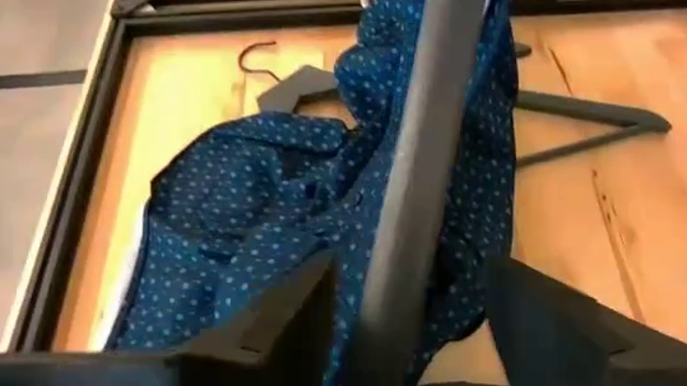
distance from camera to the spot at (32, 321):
34.6 cm
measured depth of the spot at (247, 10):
51.2 cm
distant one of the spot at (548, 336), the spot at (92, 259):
The spot at (92, 259)
